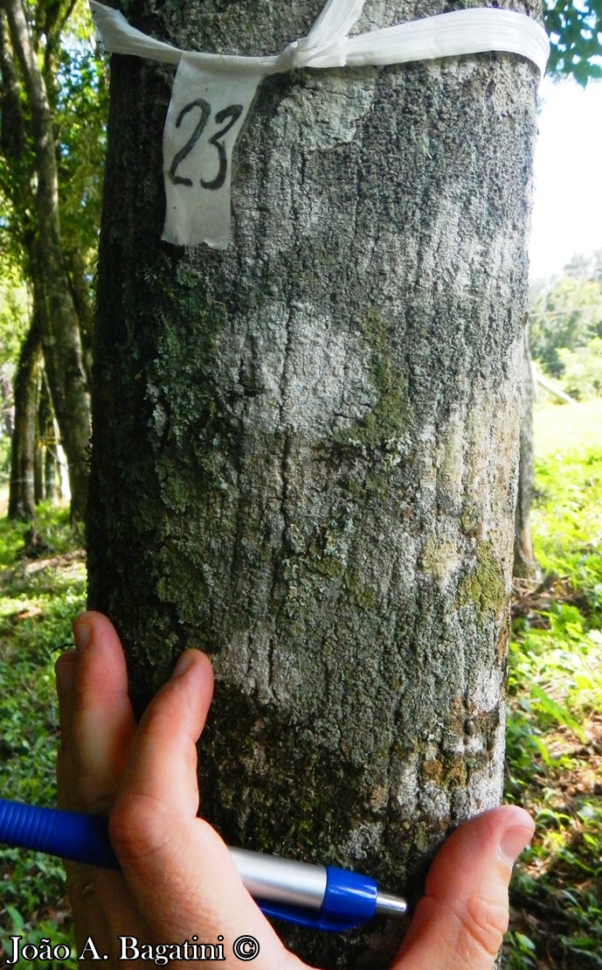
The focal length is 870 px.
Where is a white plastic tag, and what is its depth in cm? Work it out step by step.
Position in the image: (204, 149)
Endpoints: (190, 243), (213, 67)
Span in pixels = sqrt((213 - 190)^2 + (243 - 67)^2) = 177 px
Physical span: about 5.0 cm
Depth = focal length * physical span / span in pixels = 870 * 5.0 / 177 = 24.6 cm
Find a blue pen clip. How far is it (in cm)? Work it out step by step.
Position in the image: (335, 903)
Endpoints: (266, 915), (377, 892)
Span in pixels = sqrt((377 - 266)^2 + (915 - 892)^2) = 113 px
Physical span: about 3.1 cm
Depth = focal length * physical span / span in pixels = 870 * 3.1 / 113 = 23.9 cm
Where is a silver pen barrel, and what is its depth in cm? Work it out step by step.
Position in the image: (298, 882)
Endpoints: (236, 865), (406, 910)
Span in pixels = sqrt((406 - 236)^2 + (910 - 865)^2) = 176 px
Physical span: about 4.8 cm
Depth = focal length * physical span / span in pixels = 870 * 4.8 / 176 = 23.7 cm
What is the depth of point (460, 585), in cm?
25.3
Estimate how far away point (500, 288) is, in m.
0.254
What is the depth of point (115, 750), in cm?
25.6
